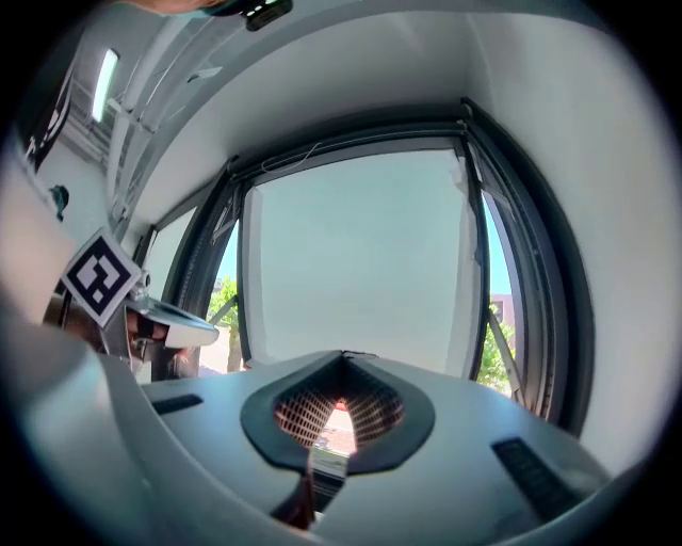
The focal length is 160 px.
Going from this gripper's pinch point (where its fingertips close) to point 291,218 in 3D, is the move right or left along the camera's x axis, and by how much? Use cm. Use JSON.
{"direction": "left", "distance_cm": 16.4}

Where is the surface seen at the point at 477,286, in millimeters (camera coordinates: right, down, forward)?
(329, 42, 319)

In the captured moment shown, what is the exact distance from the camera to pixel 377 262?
43.1cm

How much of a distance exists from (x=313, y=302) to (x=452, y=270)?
0.403 metres

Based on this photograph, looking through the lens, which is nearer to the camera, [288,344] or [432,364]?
[432,364]

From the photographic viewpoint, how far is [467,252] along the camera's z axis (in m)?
0.343

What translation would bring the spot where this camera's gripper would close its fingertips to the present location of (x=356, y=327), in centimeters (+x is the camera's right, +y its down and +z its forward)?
(5.0, 11.7, 33.9)

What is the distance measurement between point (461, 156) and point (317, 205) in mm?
452

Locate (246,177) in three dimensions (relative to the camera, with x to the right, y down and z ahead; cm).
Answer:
(-35.1, -33.9, 50.0)

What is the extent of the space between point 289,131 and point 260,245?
1.437 feet

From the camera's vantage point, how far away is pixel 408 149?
0.398 meters

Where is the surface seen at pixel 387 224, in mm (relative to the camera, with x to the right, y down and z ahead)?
(126, -122, 425)

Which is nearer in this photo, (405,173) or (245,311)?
(405,173)

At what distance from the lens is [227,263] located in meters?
0.548

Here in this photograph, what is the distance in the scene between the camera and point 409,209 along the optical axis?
1.329 ft

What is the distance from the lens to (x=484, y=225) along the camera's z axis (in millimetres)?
303

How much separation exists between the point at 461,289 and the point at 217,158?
105.1cm

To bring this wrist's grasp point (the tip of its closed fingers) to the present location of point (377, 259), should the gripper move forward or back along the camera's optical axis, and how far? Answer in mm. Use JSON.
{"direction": "forward", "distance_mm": 325}

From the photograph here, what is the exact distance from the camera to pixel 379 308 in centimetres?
42.6

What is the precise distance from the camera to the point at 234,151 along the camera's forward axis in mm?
524

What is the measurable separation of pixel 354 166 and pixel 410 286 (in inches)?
15.70

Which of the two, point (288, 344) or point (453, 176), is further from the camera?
point (288, 344)

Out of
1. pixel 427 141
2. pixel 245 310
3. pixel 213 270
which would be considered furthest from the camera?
pixel 245 310

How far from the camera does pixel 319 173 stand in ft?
1.632

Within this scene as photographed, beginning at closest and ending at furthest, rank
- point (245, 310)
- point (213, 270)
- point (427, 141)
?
point (427, 141) < point (213, 270) < point (245, 310)

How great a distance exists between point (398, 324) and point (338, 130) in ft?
1.835

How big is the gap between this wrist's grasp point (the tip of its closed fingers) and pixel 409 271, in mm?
352
